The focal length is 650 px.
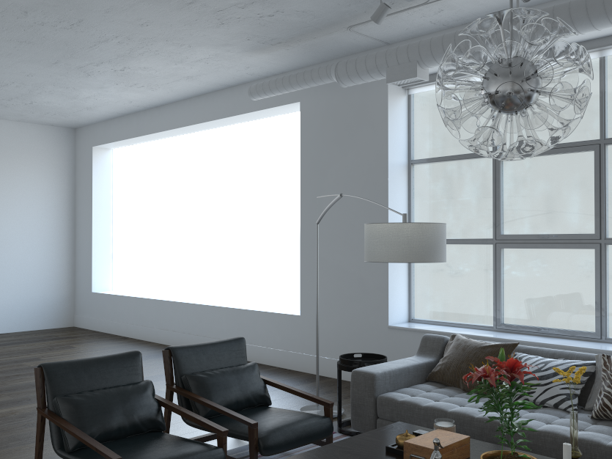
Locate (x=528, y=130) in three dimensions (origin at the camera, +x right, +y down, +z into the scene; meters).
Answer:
(0.86, -0.38, 2.53)

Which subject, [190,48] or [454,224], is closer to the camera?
[190,48]

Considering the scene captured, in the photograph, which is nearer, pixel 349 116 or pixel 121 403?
pixel 121 403

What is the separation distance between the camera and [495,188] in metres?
5.72

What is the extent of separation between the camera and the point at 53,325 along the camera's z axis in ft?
33.6

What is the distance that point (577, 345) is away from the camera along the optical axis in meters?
4.91

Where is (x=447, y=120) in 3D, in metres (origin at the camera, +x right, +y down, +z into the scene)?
(0.53, -0.41, 2.46)

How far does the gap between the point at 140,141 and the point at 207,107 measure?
1948mm

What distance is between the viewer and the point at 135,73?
7.12 m

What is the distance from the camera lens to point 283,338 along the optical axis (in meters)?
7.08

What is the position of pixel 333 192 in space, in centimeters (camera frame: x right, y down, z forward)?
(27, -38, 660)

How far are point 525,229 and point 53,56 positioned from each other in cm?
1359

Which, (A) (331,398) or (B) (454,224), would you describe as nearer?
(A) (331,398)

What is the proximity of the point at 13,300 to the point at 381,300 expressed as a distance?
20.8 ft

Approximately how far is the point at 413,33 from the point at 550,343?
9.46 ft

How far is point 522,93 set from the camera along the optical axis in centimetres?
219

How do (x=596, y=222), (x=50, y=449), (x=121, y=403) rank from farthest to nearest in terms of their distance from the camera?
(x=596, y=222) > (x=50, y=449) > (x=121, y=403)

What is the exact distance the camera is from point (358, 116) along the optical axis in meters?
6.39

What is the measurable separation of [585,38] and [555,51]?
3236 millimetres

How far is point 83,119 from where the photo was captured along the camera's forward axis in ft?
31.9

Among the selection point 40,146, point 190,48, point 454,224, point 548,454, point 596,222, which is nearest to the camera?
point 548,454

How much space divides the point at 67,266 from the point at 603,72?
8.34 meters

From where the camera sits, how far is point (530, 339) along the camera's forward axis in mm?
5200
